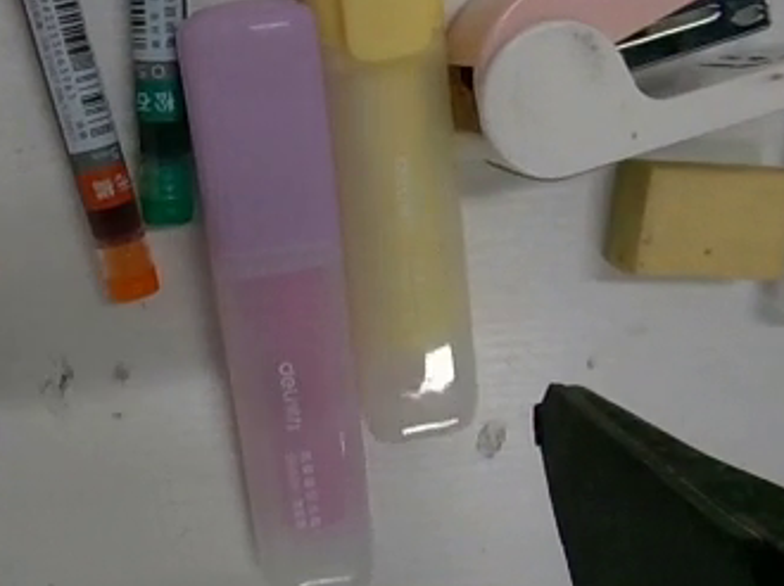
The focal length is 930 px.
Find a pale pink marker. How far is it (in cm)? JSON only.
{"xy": [283, 290], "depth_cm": 16.5}
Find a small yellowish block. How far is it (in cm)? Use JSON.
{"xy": [704, 219], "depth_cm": 17.7}
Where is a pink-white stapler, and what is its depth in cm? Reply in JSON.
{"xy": [626, 41], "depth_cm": 15.7}
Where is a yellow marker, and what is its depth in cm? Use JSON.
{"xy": [376, 100], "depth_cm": 15.9}
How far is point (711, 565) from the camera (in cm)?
9.0
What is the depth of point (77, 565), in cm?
19.1
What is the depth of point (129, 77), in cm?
16.5
